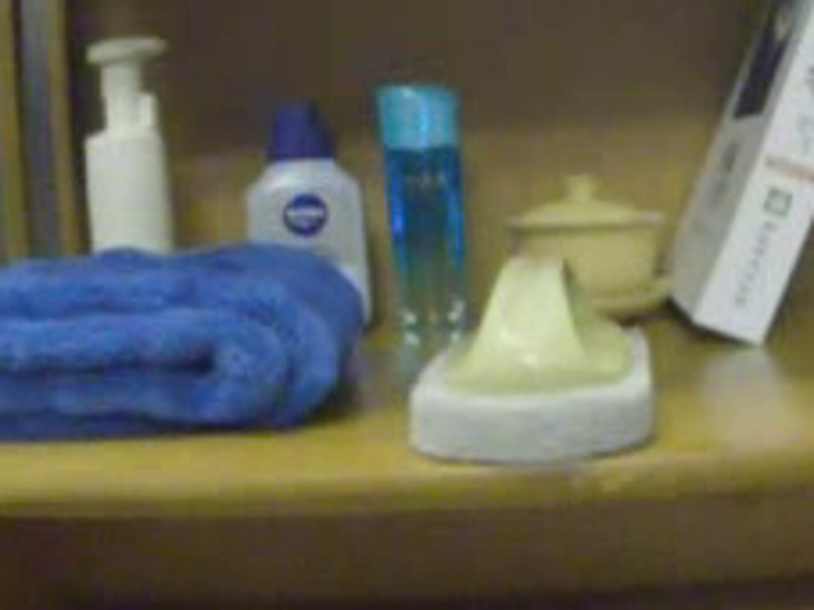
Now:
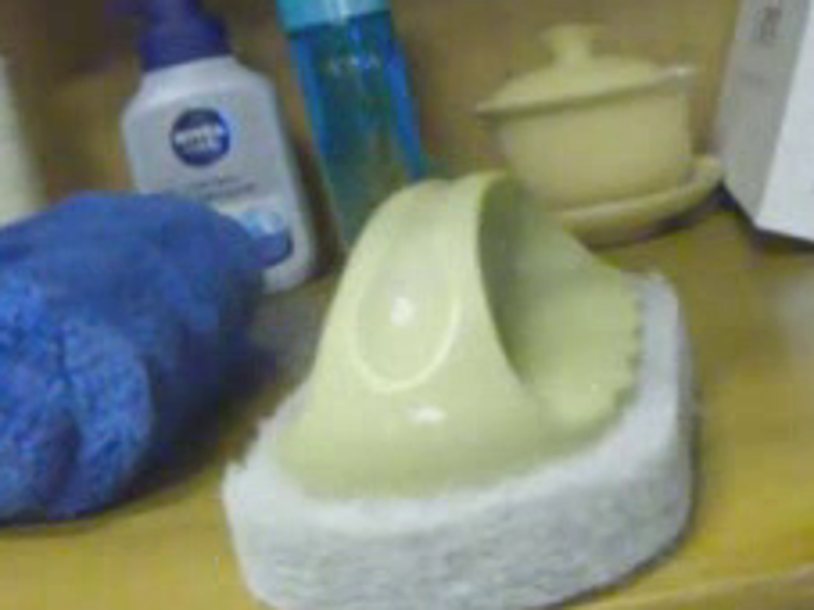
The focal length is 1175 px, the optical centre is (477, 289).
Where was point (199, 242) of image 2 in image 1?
[335, 280]
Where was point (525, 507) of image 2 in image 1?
[574, 406]
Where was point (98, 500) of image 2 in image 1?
[297, 417]
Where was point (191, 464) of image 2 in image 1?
[337, 409]
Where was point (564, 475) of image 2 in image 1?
[594, 394]
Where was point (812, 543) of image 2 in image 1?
[706, 446]
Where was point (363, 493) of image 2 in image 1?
[497, 393]
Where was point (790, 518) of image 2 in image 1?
[696, 439]
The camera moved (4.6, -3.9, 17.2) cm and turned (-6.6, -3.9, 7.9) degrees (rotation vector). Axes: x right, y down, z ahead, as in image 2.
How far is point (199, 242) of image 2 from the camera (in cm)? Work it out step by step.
Match in image 1: (335, 280)
Lens distortion: too large to triangulate
Depth by eye ≈ 30.9 cm
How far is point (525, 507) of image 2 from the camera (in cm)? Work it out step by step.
Match in image 1: (574, 406)
Lens distortion: too large to triangulate
Depth by eye ≈ 15.4 cm
